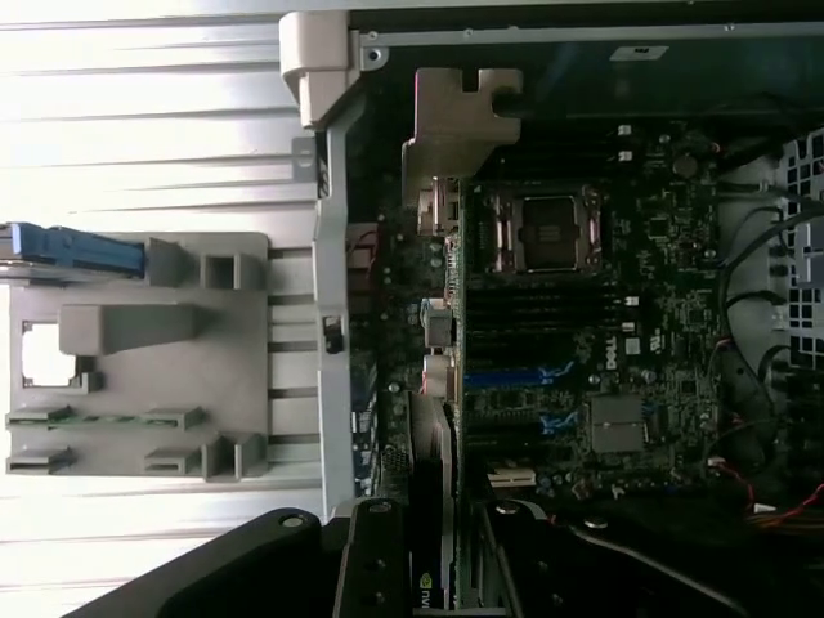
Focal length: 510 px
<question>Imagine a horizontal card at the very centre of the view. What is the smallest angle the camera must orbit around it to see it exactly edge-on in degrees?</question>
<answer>88°</answer>
